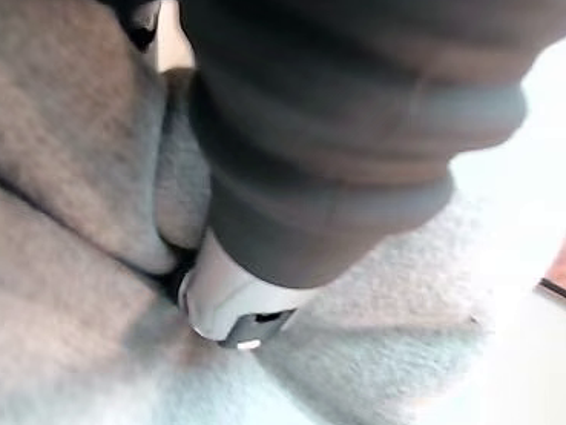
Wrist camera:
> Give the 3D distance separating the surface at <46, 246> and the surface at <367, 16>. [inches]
2.8
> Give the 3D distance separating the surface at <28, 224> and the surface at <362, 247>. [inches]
2.5
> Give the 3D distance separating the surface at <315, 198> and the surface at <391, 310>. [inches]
1.7
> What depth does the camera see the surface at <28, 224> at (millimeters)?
88
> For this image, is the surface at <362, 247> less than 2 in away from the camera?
No.
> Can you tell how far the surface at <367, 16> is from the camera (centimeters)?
5.4
